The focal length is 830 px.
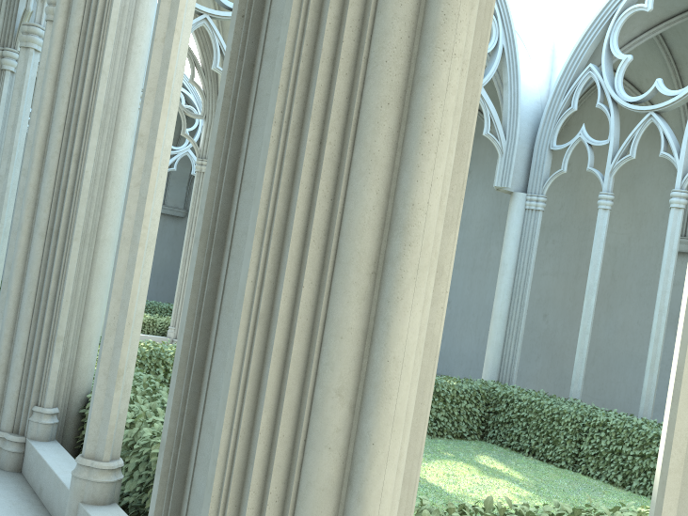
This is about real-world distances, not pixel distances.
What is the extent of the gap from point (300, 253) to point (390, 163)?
1.14 feet

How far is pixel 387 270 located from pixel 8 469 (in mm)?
4139

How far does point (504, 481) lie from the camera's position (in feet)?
31.1

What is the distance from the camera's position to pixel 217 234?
8.72 feet

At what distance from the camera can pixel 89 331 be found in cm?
578

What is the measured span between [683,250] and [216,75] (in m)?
9.55

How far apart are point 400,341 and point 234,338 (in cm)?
46

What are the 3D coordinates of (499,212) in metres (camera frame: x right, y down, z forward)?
(3.88, -1.13, 21.04)

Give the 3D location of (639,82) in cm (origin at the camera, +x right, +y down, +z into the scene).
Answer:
(583, -347, 1674)

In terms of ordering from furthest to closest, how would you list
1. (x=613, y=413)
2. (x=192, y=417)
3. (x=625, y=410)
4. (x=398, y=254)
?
(x=625, y=410) > (x=613, y=413) > (x=192, y=417) > (x=398, y=254)

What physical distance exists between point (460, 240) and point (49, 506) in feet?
59.7

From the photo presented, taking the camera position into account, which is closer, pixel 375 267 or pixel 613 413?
pixel 375 267

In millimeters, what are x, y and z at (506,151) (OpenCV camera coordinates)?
(2653, -1732, 13749)

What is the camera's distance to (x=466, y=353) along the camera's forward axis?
21199mm

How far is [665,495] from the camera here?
327 centimetres

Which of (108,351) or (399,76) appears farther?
(108,351)

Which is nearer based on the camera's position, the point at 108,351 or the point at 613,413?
the point at 108,351

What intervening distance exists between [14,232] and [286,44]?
18.2ft

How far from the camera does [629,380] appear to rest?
16885 millimetres

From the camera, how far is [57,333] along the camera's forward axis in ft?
17.9

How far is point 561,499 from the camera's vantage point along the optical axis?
29.4 feet

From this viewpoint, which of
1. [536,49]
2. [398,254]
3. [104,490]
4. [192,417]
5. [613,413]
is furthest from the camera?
[536,49]

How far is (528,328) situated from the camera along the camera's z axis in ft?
64.0
